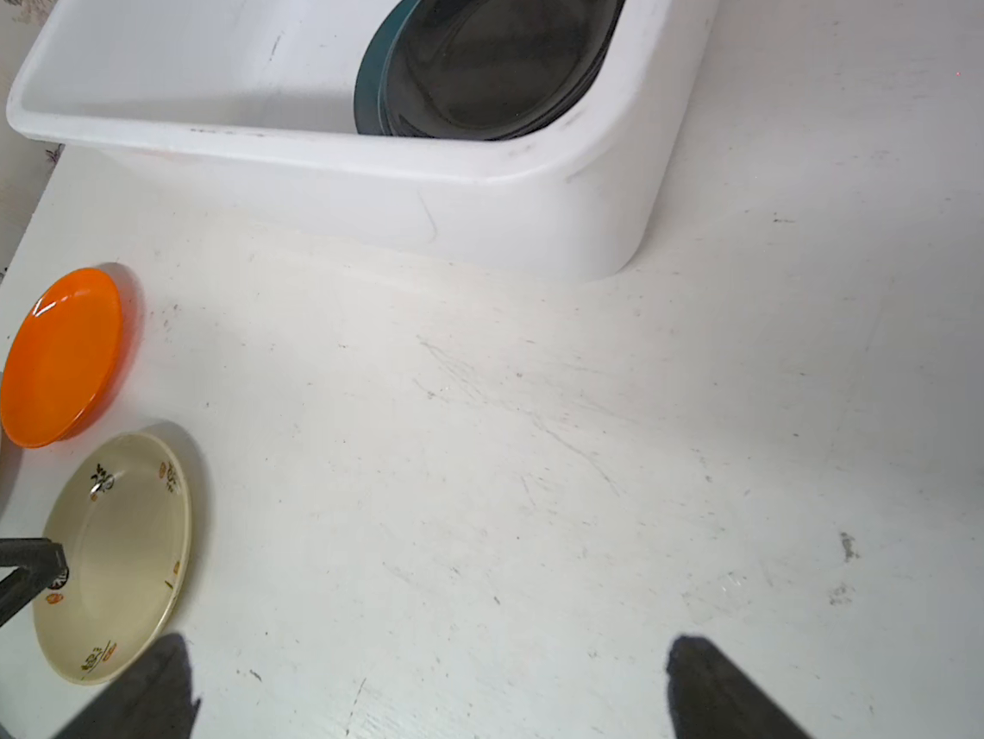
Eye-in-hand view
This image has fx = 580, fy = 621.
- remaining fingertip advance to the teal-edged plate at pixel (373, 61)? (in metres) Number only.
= 0.367
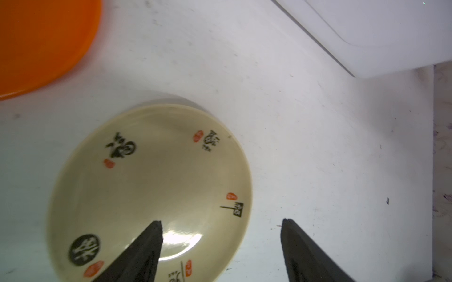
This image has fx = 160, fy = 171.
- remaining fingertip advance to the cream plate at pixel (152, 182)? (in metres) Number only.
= 0.043
